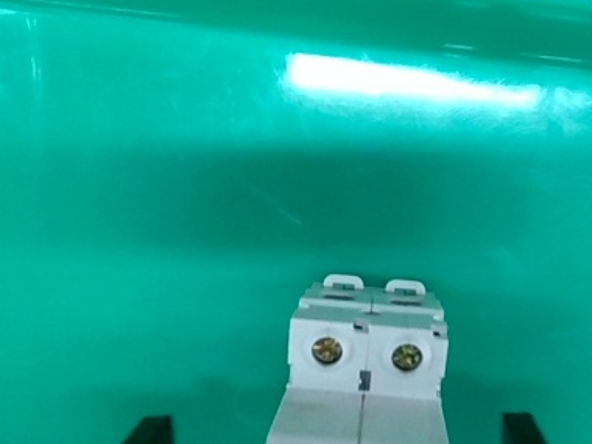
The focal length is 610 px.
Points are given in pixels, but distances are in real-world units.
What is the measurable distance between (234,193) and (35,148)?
5.8cm

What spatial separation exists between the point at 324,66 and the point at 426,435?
100 millimetres

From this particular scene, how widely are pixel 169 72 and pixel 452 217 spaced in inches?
3.51

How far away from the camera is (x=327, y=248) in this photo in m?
0.174

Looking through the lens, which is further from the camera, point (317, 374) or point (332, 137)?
point (332, 137)

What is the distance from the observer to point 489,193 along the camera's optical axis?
165 mm

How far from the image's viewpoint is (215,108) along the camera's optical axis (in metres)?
0.173

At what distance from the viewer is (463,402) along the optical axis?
0.175m

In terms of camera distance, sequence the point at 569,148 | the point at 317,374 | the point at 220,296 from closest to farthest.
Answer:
1. the point at 317,374
2. the point at 569,148
3. the point at 220,296

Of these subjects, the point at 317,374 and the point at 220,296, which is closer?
the point at 317,374

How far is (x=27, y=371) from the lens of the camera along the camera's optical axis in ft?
0.635

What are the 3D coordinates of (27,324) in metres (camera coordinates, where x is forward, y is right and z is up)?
(0.191, -0.079, -0.030)

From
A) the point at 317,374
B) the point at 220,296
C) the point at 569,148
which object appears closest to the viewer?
the point at 317,374

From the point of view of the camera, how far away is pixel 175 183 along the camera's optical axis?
17.8cm

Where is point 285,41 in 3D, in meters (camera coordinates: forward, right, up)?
(0.167, -0.003, 0.050)

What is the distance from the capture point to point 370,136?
0.167 metres

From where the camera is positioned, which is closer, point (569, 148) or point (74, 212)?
point (569, 148)

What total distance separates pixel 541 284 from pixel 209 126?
0.344 ft

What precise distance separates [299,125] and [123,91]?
5.0 centimetres

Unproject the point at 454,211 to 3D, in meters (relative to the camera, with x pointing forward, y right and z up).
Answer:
(0.167, 0.045, 0.003)

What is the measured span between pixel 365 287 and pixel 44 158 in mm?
99

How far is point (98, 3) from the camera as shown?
17.0 centimetres

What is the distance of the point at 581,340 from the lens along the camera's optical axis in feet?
0.548
